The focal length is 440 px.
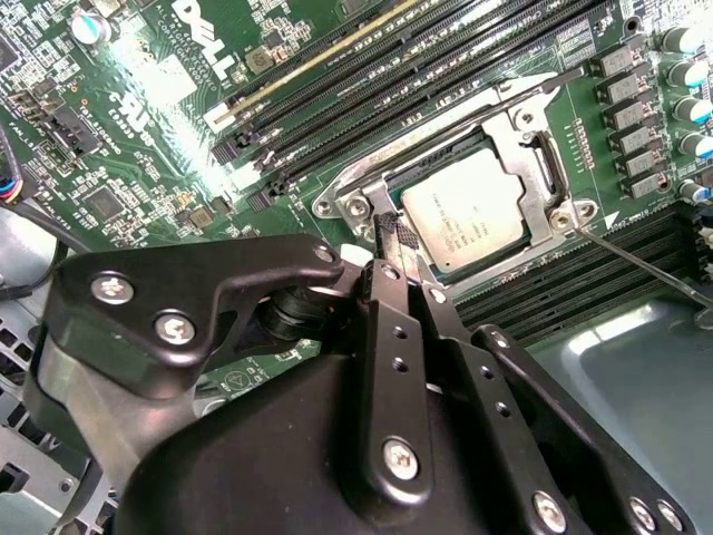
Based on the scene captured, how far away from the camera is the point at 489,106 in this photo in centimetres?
16.0

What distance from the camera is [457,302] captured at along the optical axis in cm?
20.3

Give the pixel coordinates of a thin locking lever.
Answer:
(642, 265)

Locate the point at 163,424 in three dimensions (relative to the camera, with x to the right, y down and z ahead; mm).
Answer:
(-30, 25, 69)

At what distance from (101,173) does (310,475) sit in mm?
150

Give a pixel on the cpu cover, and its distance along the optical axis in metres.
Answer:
(374, 178), 0.166 metres

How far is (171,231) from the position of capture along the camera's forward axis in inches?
7.06

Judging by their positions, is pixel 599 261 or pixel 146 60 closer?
pixel 146 60

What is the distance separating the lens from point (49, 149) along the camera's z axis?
161mm

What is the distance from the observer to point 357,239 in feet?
0.60

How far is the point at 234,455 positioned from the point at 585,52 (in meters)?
0.17

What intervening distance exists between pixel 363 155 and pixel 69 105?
10.6 cm

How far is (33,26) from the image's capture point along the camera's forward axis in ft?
0.47

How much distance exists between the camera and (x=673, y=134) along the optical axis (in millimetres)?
170

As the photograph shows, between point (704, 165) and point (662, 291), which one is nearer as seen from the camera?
point (704, 165)

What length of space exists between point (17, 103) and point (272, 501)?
0.17 meters

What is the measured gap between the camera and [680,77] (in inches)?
6.04

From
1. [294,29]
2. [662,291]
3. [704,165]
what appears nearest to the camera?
[294,29]

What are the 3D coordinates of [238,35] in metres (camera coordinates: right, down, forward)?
(-0.039, -0.076, 0.146)
